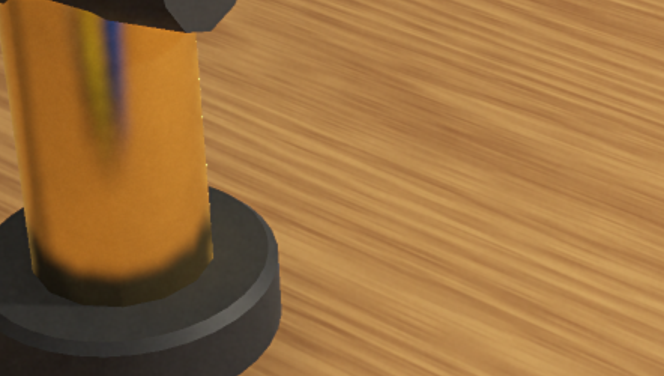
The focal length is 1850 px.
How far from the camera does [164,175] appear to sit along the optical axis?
70.3 centimetres

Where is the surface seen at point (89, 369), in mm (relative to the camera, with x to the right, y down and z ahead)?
(-92, 69, 709)

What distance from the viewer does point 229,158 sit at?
0.88 meters

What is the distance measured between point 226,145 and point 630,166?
0.633 feet

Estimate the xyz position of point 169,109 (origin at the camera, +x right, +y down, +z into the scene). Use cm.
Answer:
(-6.1, -2.9, 69.1)

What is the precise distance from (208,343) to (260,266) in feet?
0.14

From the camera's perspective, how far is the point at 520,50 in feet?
3.16

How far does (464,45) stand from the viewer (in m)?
0.97

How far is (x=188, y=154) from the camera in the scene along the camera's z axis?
0.71 metres

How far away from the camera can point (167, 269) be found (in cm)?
72.4

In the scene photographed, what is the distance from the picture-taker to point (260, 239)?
2.498ft

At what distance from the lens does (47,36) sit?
0.66 m

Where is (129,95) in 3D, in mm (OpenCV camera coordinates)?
(-74, -34, 678)

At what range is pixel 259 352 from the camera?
0.74m
